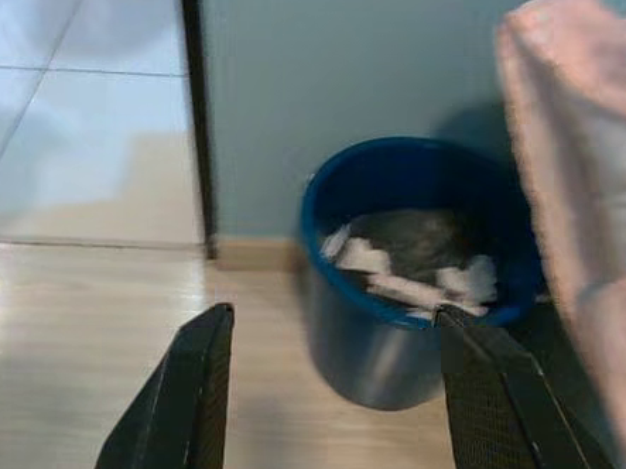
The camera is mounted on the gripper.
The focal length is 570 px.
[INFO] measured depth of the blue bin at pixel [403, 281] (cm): 76.0
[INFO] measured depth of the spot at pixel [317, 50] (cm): 67.6
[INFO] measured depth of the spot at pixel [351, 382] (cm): 77.6
